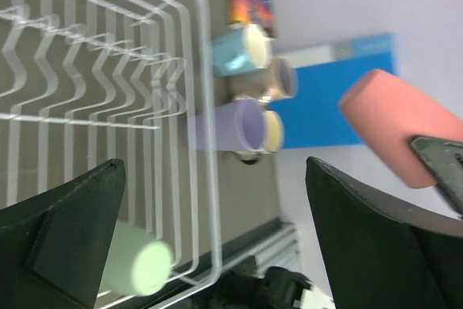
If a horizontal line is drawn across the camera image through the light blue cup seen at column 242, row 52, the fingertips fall below it.
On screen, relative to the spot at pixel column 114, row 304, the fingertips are higher.
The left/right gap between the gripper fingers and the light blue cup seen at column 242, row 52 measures 4.9 cm to the right.
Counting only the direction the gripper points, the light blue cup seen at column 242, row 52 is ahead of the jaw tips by 36.8 cm.
